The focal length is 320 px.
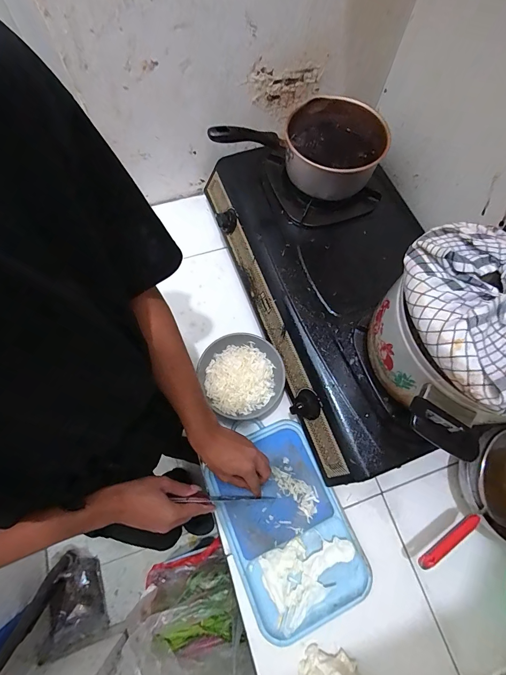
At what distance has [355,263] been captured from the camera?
0.613 metres

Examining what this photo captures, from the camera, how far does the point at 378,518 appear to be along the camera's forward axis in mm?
571

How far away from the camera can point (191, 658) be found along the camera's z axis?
784 mm

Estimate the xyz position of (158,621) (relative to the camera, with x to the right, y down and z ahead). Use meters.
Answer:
(-0.215, 0.645, 0.726)

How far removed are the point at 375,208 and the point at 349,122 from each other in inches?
6.65

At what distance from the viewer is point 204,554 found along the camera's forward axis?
91.4cm

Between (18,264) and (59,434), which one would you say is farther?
(59,434)

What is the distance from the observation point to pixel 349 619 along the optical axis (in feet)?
1.707

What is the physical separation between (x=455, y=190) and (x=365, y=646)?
801mm

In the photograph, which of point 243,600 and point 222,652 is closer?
point 243,600

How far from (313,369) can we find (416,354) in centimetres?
19.8

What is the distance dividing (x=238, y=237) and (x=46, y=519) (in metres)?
0.556

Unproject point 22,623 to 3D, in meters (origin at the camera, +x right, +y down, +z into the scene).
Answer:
(-0.647, 0.802, 0.898)

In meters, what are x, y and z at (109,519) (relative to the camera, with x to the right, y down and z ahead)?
(-0.196, 0.248, 0.437)

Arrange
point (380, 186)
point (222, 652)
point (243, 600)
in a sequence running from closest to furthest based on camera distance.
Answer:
point (243, 600), point (380, 186), point (222, 652)

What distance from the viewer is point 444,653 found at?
499mm

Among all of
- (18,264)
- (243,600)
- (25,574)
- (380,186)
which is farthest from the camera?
(25,574)

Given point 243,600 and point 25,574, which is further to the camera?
point 25,574

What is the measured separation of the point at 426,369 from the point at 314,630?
1.497 ft

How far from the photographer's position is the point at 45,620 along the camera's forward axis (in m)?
1.068

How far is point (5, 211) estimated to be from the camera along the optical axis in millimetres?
330

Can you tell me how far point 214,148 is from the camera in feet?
2.301

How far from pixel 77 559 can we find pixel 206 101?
1.477 metres
